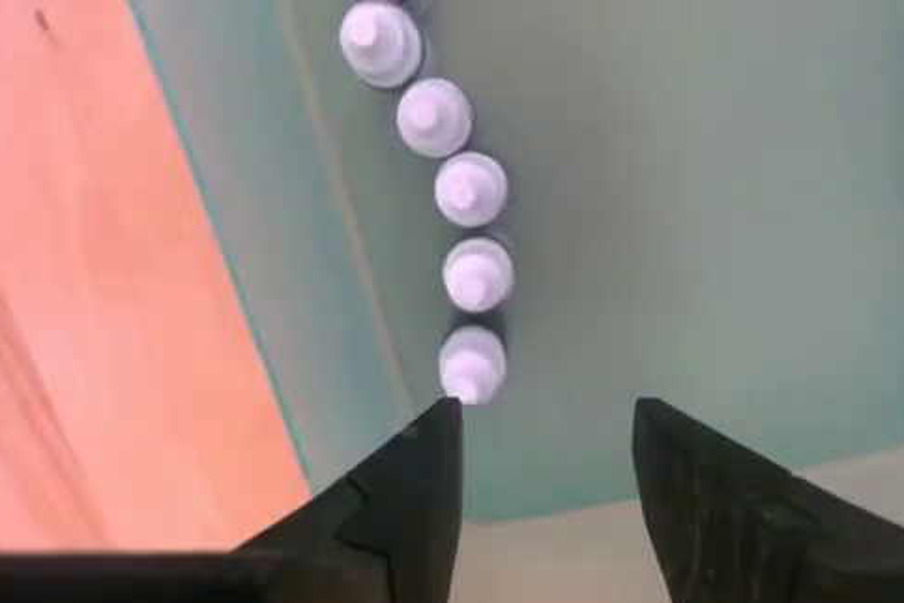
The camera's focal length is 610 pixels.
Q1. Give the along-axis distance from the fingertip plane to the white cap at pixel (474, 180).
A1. approximately 4.7 cm

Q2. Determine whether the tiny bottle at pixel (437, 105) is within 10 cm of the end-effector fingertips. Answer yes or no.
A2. yes

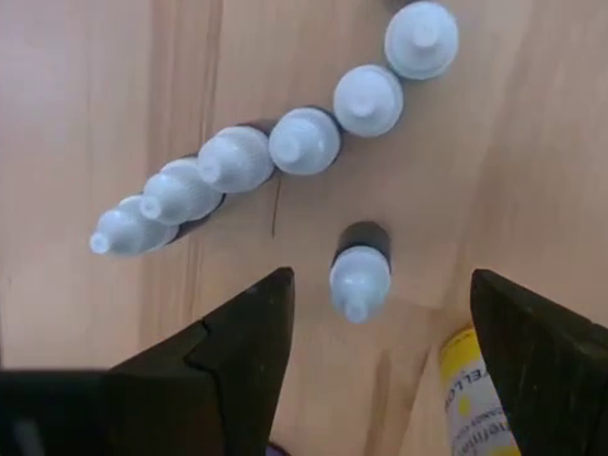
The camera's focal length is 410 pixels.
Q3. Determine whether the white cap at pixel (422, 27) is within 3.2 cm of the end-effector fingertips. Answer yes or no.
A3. no

